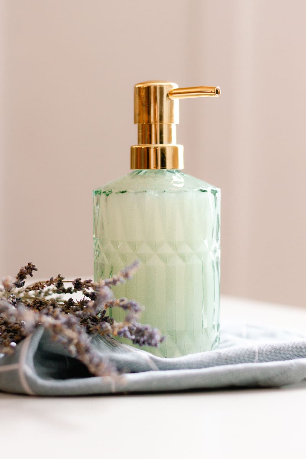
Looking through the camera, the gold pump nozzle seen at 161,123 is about 57 cm away.
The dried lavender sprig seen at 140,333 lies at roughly 50 cm from the camera.
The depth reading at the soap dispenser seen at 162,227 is 56 cm.
